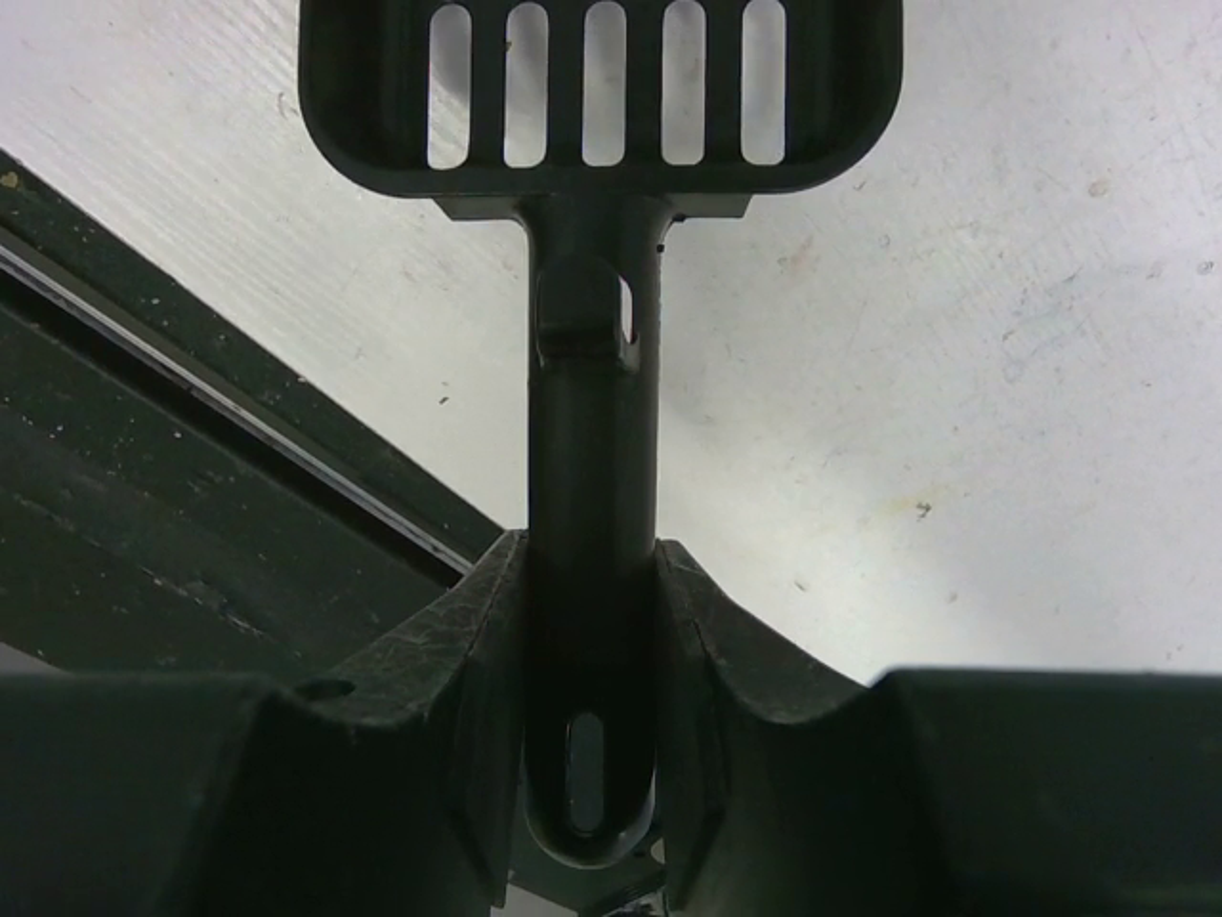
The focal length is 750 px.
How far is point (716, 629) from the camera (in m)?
0.094
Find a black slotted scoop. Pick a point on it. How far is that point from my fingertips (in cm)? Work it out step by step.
Where the fingertips would meet: at (592, 550), depth ≈ 14.9 cm
Black slotted scoop: at (596, 220), depth ≈ 12.0 cm
Ahead = object depth - fingertip depth = 12.0 - 14.9 = -2.9 cm
Right of the fingertips ≈ 0.1 cm
Down from the fingertips ≈ -5.6 cm
Straight-line distance = sqrt(ahead^2 + right^2 + down^2) = sqrt((-2.9)^2 + 0.1^2 + (-5.6)^2) = 6.3 cm
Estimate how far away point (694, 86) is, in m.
0.175
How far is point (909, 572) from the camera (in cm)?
26.5
